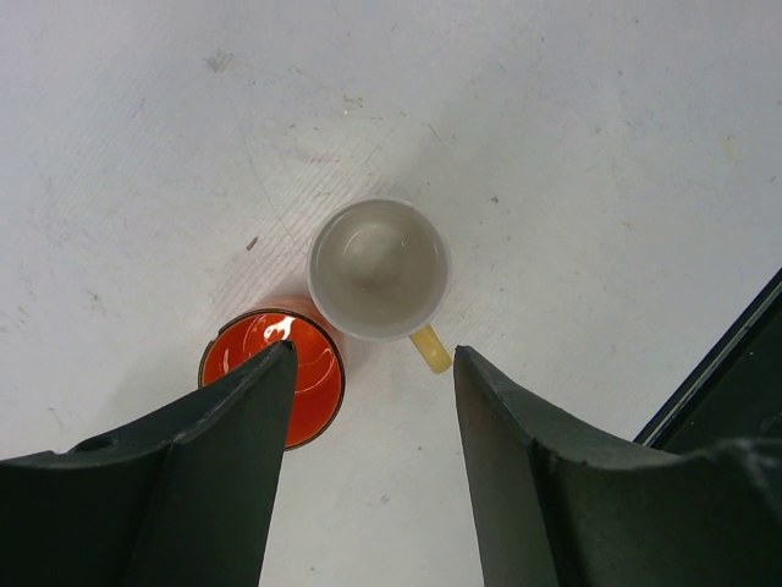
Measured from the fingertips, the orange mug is 17.9 centimetres away.
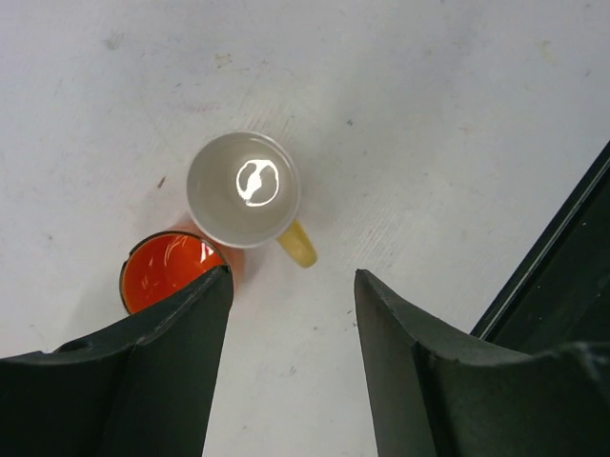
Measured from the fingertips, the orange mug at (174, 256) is 23.4 centimetres away.
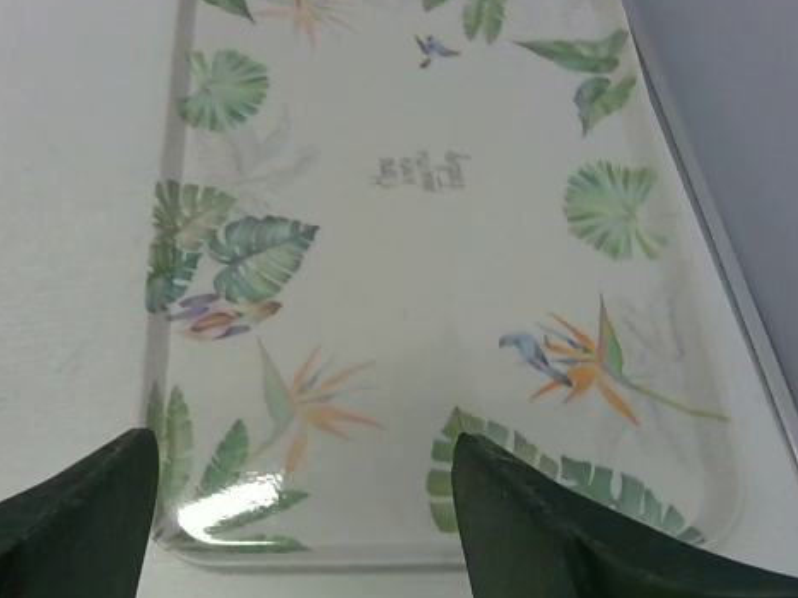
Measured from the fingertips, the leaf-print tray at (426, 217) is 28.1 centimetres away.
